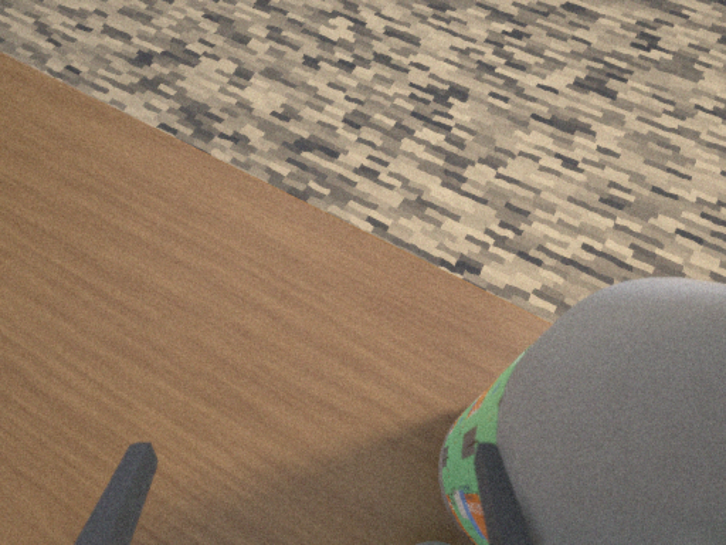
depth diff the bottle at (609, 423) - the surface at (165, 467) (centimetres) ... -14.6
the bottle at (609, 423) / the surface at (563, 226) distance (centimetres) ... 114.9
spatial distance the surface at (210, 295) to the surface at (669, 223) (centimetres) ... 118.1
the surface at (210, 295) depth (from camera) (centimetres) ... 25.7
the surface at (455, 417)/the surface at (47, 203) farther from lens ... surface at (47, 203)
